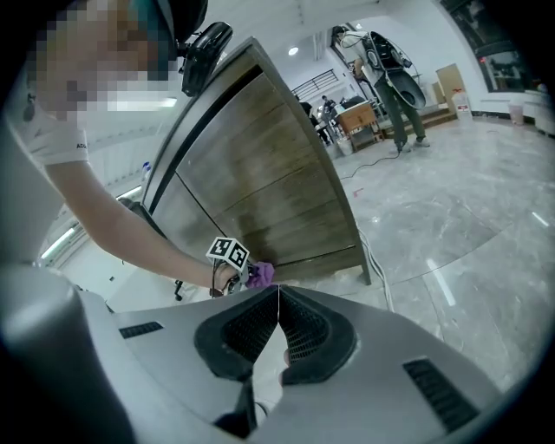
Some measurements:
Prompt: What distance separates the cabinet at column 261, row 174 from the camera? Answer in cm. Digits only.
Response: 28.8

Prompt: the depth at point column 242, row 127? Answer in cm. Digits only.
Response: 23.8

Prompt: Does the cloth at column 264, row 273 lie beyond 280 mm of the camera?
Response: Yes

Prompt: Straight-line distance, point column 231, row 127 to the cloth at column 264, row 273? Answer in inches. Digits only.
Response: 17.5

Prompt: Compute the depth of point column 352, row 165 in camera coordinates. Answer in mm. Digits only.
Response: 1572

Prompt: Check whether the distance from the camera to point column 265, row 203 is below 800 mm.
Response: Yes

